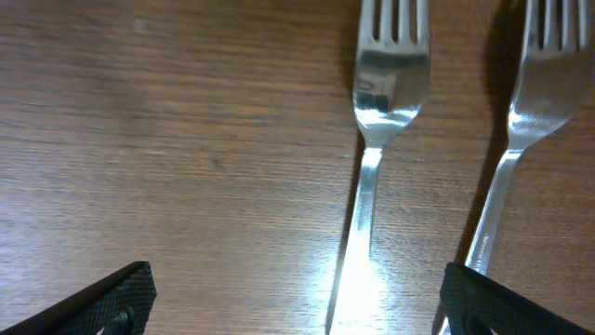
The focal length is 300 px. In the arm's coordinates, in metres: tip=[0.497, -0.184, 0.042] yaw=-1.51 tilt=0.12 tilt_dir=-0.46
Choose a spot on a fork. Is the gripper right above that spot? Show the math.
Fork: at (554, 69)
Going straight down, the gripper lands at: (289, 208)
Offset right in the image: about 0.095 m
Offset up in the image: about 0.062 m
Image right, in the arm's axes = (cos(yaw), sin(yaw)) = (cos(-1.51), sin(-1.51)) = (0.061, -0.998)
Image up, in the arm's axes = (-sin(yaw), cos(yaw)) = (0.998, 0.061)
Move = offset right * image right + offset up * image up = 0.095 * (0.061, -0.998) + 0.062 * (0.998, 0.061) = (0.068, -0.091) m
Target = tip + move = (0.497, -0.184) + (0.068, -0.091) = (0.565, -0.275) m
Distance to move = sqrt(0.068^2 + (-0.091)^2) = 0.114 m
Lined up (within 0.02 m)? 0.114 >= 0.02, so no
